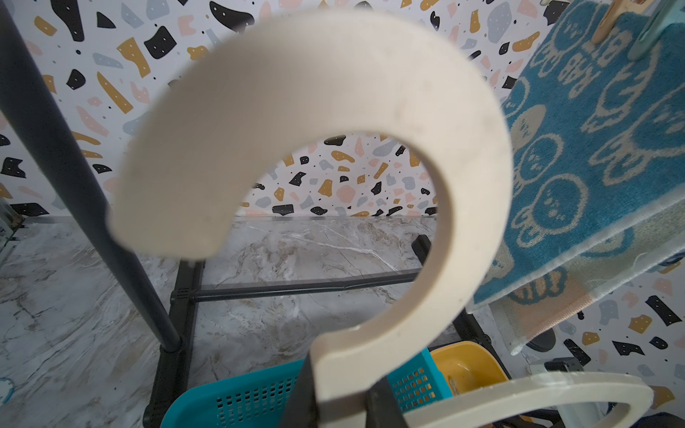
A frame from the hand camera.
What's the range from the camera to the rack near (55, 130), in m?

~0.135 m

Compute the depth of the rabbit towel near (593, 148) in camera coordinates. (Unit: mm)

~200 mm

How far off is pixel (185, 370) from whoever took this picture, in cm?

~35.5 cm

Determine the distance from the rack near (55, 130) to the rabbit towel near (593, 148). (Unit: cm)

~37.8 cm

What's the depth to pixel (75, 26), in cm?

~30.4 cm

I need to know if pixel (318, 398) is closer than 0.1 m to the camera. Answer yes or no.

yes

